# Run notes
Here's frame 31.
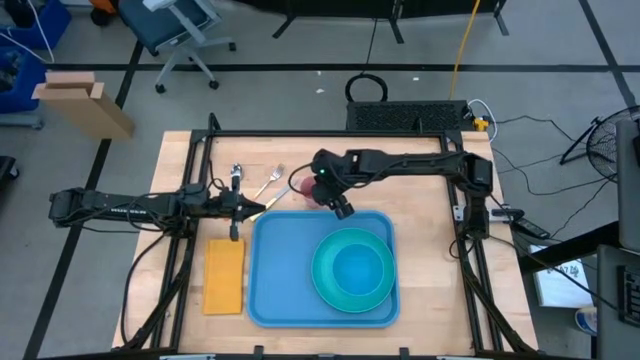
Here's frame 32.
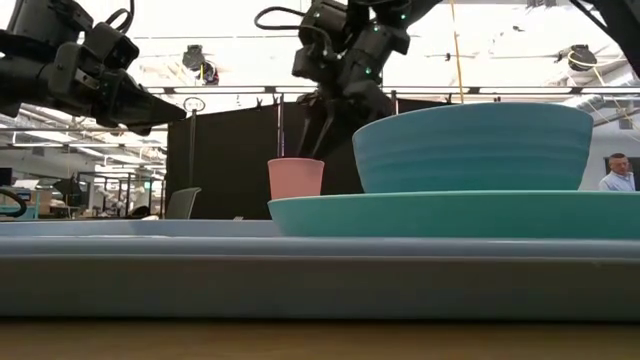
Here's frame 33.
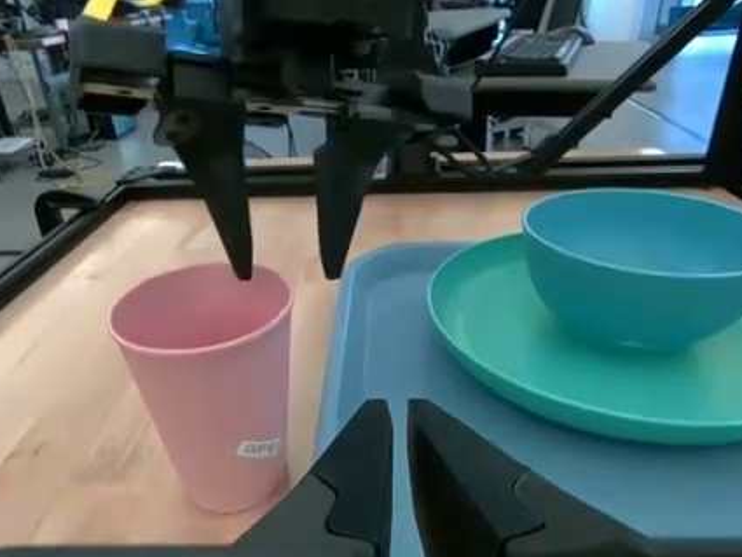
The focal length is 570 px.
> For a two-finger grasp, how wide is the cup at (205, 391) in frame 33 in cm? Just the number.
6.7
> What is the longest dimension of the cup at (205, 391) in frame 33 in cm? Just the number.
12.1
